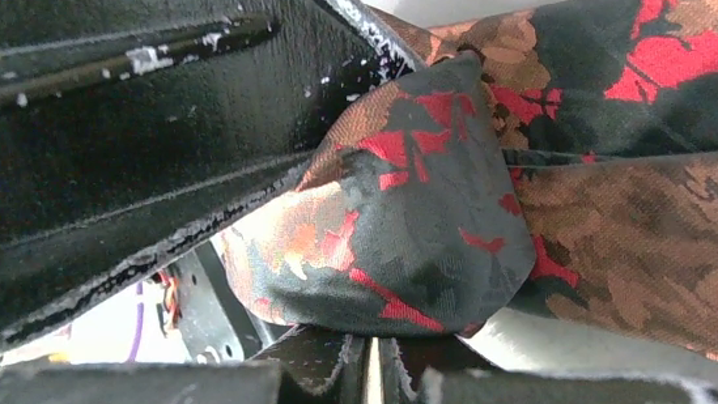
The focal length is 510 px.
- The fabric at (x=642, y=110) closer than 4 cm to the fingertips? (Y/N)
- N
